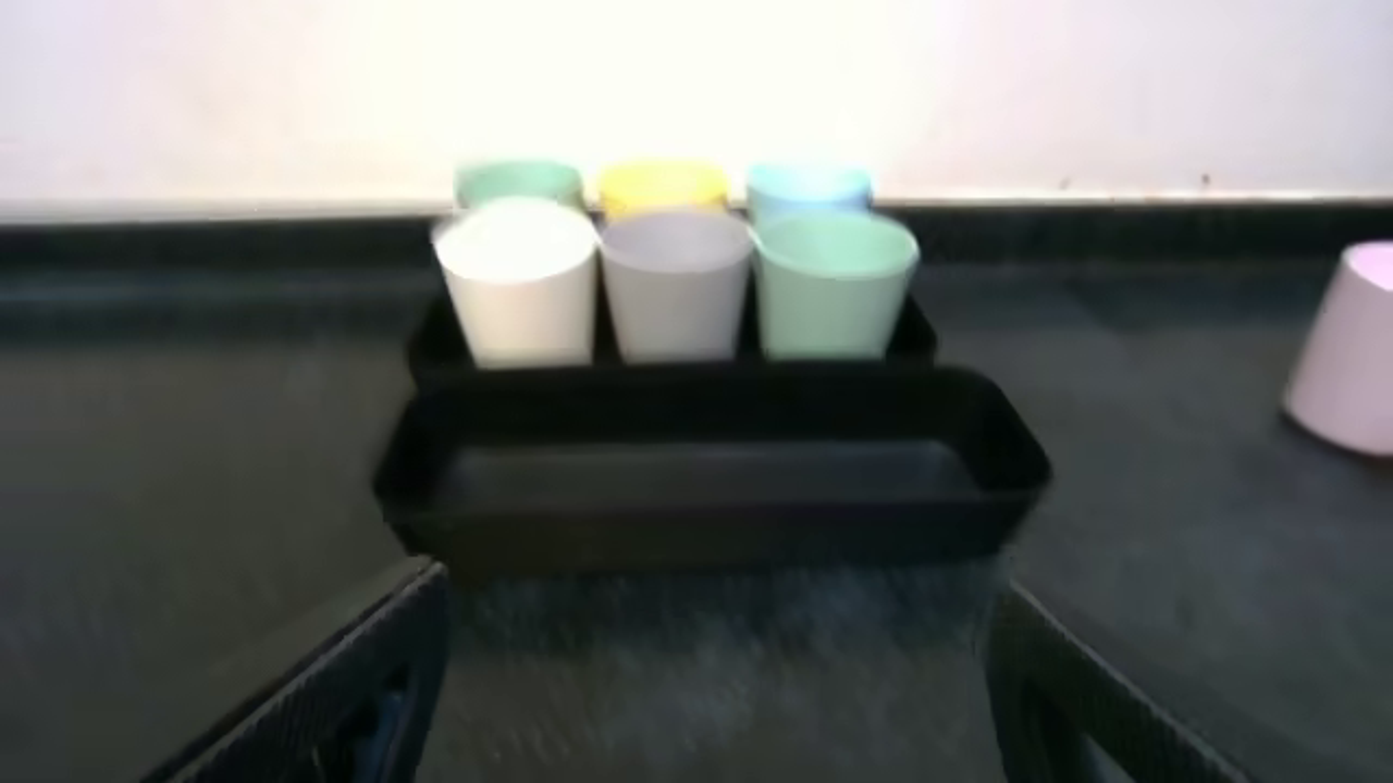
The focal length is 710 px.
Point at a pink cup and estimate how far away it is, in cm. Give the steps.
Position in the image: (1341, 379)
Opposite edges: (1339, 264), (1339, 444)
Size in pixels = 444 - 264 = 180 px
True size ≈ 9.6 cm
Depth = focal length * true size / size in pixels = 710 * 9.6 / 180 = 37.9 cm
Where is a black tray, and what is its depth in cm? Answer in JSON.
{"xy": [684, 466], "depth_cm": 35.9}
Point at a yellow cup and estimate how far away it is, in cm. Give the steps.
Position in the image: (656, 183)
Opposite edges: (599, 192), (724, 179)
Size in pixels = sqrt((724 - 599)^2 + (192 - 179)^2) = 126 px
True size ≈ 8.5 cm
Depth = focal length * true size / size in pixels = 710 * 8.5 / 126 = 47.9 cm
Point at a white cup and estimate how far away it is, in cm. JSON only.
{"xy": [514, 249], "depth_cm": 39.0}
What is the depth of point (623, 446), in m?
0.365
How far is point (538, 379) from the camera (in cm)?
34.4
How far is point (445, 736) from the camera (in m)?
0.243
